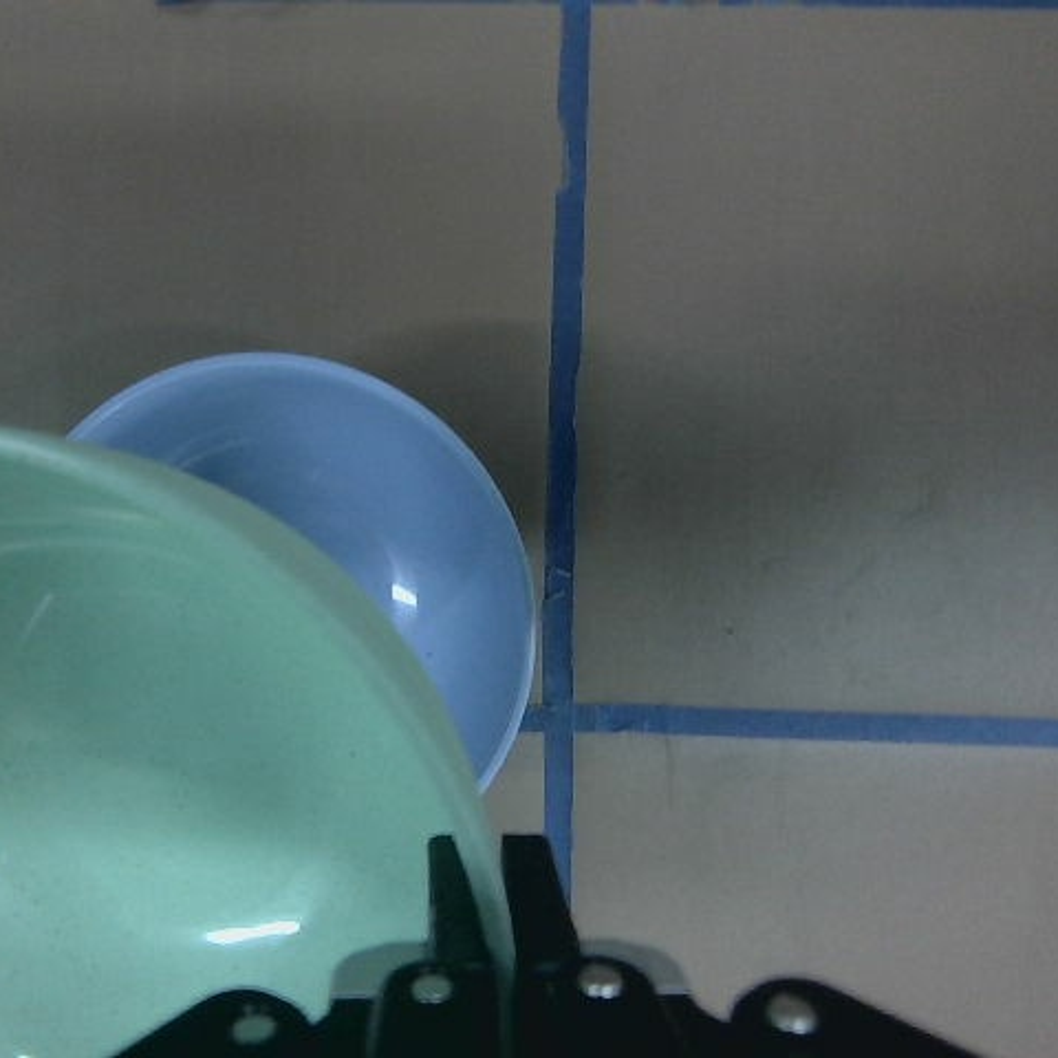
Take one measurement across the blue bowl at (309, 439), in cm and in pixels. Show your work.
Actual span ~ 12.3 cm
Edges: (183, 366), (532, 663)
Apparent span = sqrt((532 - 183)**2 + (663 - 366)**2) = 458 px
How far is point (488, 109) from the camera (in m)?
0.336
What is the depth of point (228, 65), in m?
0.337
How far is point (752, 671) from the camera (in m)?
0.345
